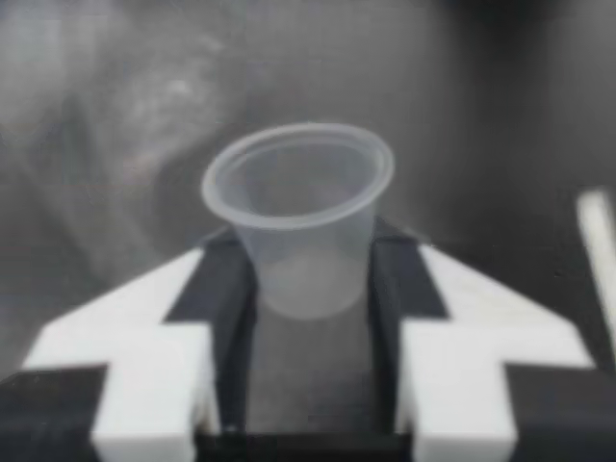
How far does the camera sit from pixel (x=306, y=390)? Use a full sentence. The camera sees pixel (x=306, y=390) at a depth of 22.0 centimetres.
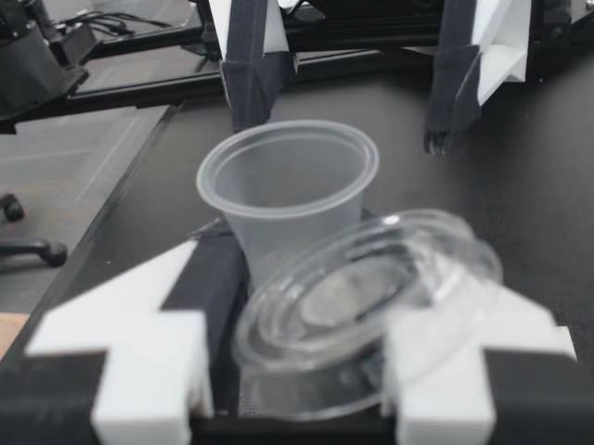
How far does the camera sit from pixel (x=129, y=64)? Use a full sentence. The camera sees pixel (x=129, y=64) at a depth of 245.6 centimetres.
